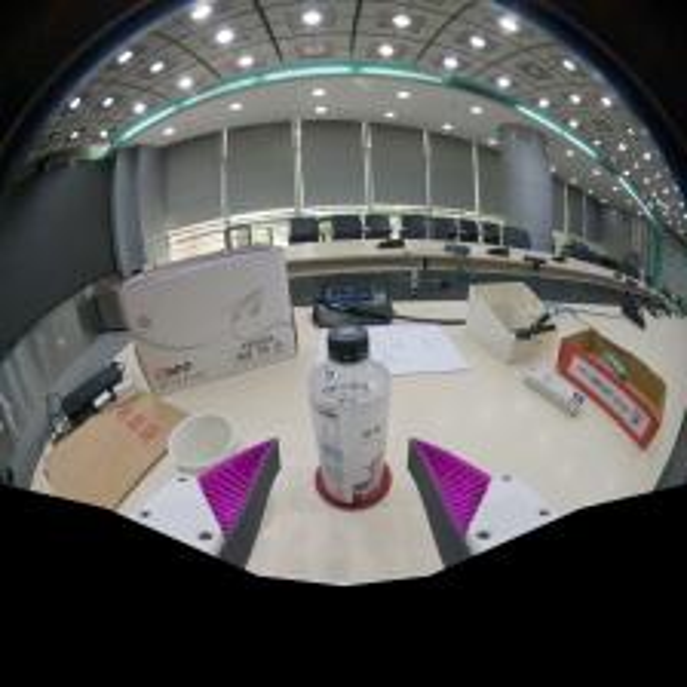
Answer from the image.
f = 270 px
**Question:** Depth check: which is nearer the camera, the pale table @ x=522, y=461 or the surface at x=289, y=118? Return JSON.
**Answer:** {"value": "pale table @ x=522, y=461"}

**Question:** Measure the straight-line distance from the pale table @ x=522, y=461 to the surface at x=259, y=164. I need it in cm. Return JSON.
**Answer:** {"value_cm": 538.9}

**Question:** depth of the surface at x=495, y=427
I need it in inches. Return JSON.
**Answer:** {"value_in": 13.3}

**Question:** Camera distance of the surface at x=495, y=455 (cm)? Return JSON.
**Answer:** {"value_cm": 29.3}

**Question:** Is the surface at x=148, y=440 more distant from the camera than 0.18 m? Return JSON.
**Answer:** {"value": true}

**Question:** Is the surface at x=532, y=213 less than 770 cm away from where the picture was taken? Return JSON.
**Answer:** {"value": true}

